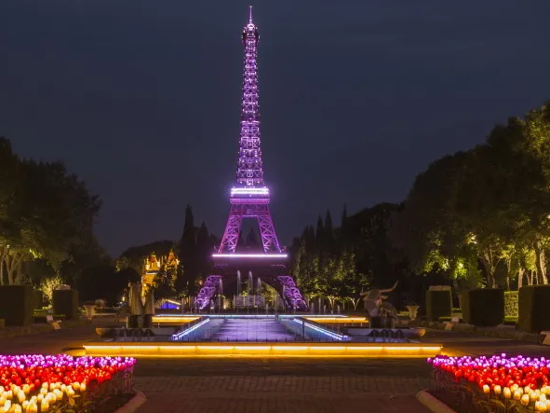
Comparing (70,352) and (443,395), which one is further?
(70,352)

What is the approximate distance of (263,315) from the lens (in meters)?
65.1

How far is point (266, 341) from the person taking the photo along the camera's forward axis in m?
28.1

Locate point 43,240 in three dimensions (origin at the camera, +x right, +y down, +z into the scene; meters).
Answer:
(-13.06, 1.94, 56.31)

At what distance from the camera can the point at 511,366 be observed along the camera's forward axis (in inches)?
627

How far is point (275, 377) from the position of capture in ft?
65.8

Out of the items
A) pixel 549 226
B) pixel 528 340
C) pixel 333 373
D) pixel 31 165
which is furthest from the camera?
pixel 31 165

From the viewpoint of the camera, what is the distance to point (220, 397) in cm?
1626

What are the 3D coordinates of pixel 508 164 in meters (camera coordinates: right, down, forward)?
(10.37, -1.86, 44.67)

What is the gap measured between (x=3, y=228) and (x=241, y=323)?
13.7 m

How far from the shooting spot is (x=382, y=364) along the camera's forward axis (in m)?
23.3

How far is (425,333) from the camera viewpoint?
3921 centimetres

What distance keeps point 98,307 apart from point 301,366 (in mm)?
45578

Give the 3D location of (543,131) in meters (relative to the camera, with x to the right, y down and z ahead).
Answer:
(10.92, -3.03, 41.05)

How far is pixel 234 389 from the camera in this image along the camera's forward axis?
58.1ft

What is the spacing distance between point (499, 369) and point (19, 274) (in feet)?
184

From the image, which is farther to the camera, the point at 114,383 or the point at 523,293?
the point at 523,293

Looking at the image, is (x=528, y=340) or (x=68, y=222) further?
(x=68, y=222)

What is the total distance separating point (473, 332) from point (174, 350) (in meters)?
15.9

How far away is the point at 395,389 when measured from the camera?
58.3 feet

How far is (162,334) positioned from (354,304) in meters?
44.8

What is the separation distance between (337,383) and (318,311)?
5682 cm

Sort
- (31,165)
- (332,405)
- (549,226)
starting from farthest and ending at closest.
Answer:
(31,165) → (549,226) → (332,405)
